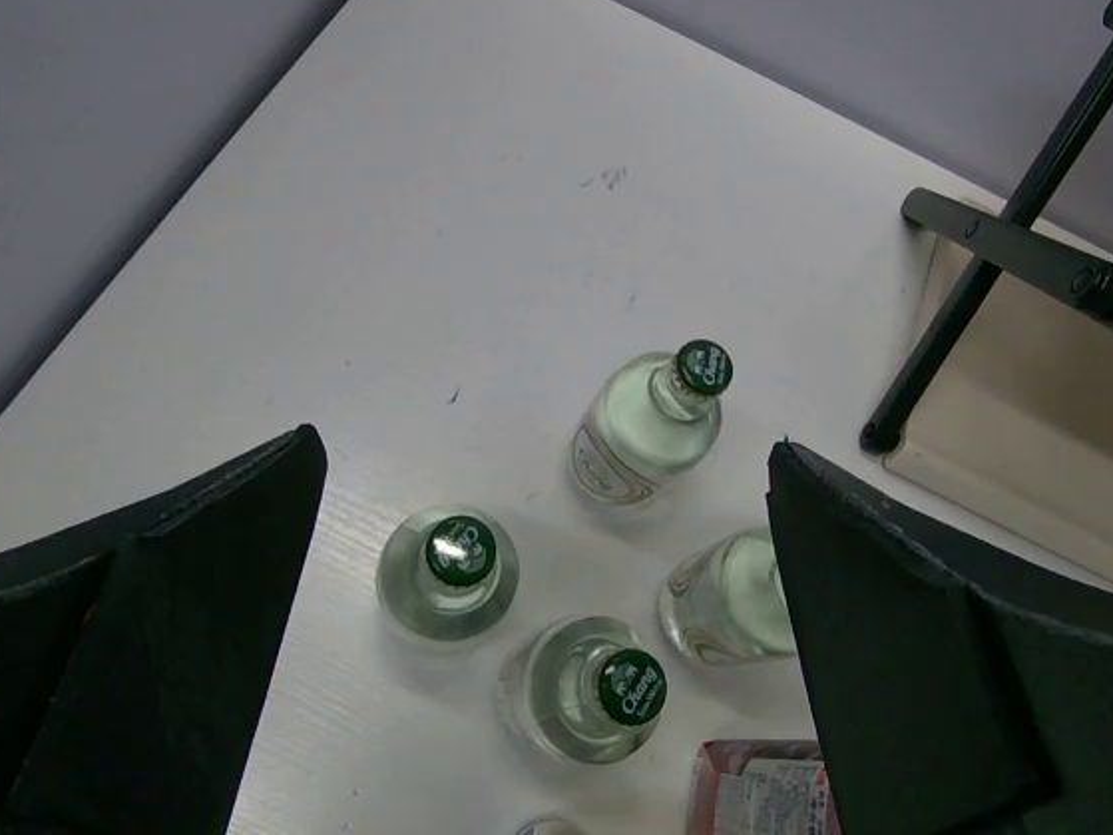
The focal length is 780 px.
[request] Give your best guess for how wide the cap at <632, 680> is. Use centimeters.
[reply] 2.6 centimeters.
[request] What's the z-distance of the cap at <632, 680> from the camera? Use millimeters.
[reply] 291 millimeters.
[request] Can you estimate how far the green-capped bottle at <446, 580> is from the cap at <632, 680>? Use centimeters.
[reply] 7.9 centimeters.
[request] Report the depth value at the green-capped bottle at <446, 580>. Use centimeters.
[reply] 29.3 centimeters.
